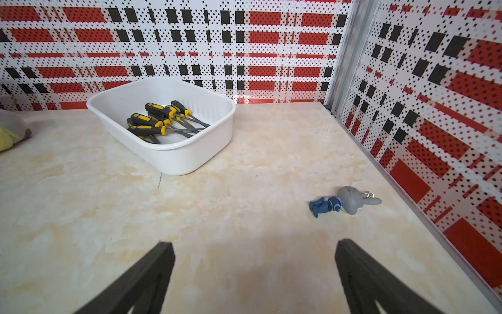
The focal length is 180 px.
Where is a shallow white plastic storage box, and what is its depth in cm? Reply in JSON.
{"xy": [180, 154], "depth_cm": 24.3}
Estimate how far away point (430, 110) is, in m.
0.272
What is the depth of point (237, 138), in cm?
35.4
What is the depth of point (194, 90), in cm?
36.8
